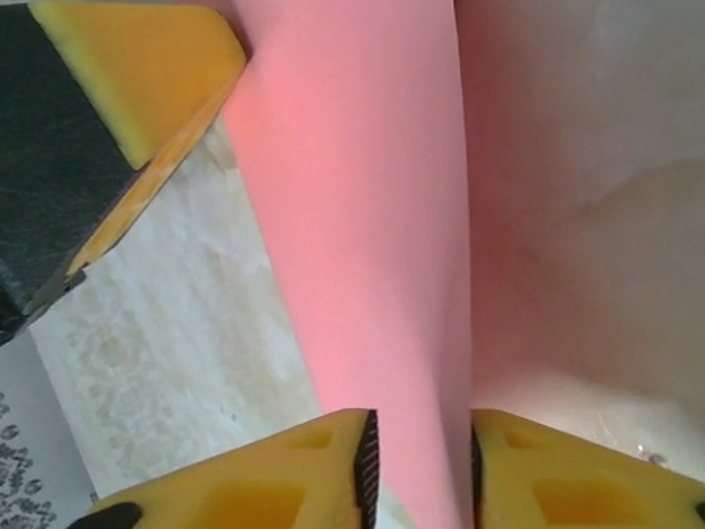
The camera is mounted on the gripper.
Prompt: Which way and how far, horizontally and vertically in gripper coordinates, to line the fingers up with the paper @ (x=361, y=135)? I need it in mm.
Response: Go 11 millimetres to the left and 32 millimetres up.

